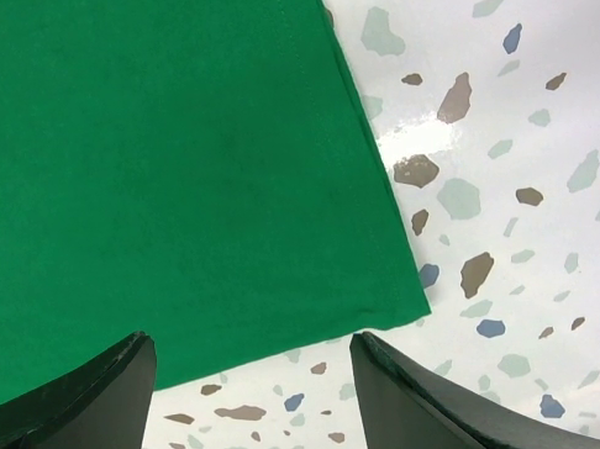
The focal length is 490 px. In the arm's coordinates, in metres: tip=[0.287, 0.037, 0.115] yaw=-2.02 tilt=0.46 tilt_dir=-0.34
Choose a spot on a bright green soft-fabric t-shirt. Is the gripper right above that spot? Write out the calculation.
Bright green soft-fabric t-shirt: pixel (93, 162)
Going straight down, the gripper lands at: (264, 234)
Gap right in the picture ≈ -0.083 m
Gap up in the picture ≈ 0.037 m
Picture right, in the arm's axes = (cos(yaw), sin(yaw)) = (cos(-2.02), sin(-2.02)) = (-0.434, -0.901)
Picture up, in the arm's axes = (-sin(yaw), cos(yaw)) = (0.901, -0.434)
Move = gap right × picture right + gap up × picture up = -0.083 × (-0.434, -0.901) + 0.037 × (0.901, -0.434) = (0.069, 0.059) m
Goal = tip + move = (0.287, 0.037) + (0.069, 0.059) = (0.356, 0.096) m
Length of the move = √(0.069² + 0.059²) = 0.091 m
Lined up (within 0.02 m)? 0.091 ≥ 0.02, so no
